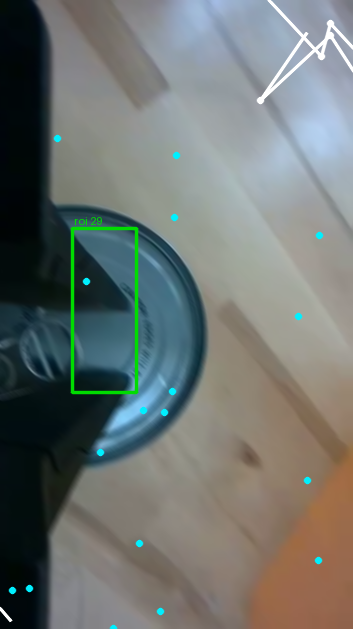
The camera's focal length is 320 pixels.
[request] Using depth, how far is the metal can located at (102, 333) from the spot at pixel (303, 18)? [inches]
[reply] 8.0 inches
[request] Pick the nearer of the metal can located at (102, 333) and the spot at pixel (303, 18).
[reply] the metal can located at (102, 333)
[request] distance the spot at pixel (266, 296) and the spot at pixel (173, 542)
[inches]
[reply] 4.9 inches
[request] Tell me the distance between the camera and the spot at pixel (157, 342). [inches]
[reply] 4.5 inches
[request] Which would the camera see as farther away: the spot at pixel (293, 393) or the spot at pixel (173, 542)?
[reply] the spot at pixel (293, 393)
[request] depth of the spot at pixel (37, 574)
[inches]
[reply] 1.4 inches
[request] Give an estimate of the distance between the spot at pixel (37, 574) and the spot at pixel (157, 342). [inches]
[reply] 3.3 inches
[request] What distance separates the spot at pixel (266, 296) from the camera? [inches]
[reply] 6.4 inches
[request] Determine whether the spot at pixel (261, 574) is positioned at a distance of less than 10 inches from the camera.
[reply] yes
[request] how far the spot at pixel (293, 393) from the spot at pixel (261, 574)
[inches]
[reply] 3.6 inches
